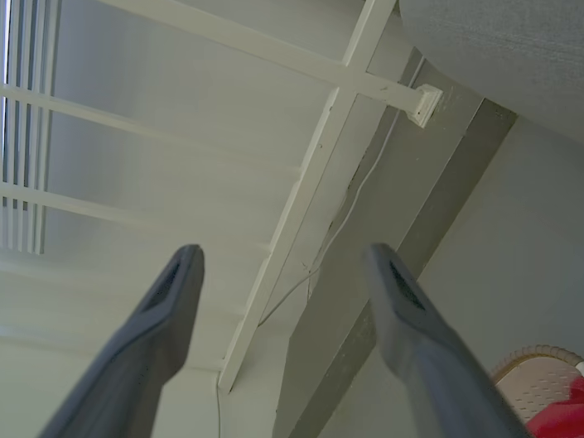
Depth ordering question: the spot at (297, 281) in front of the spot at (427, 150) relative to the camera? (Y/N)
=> N
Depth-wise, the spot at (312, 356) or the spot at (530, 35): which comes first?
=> The spot at (530, 35) is closest.
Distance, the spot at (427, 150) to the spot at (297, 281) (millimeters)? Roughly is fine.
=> Estimated: 588 millimeters.
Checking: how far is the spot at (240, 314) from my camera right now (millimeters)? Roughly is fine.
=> Its depth is about 982 millimeters.
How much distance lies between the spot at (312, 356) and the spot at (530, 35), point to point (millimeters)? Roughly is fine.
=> That's roughly 890 millimeters.
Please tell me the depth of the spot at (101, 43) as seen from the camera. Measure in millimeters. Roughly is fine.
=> Maybe 869 millimeters.
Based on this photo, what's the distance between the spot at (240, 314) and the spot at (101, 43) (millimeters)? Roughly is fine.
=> About 698 millimeters apart.
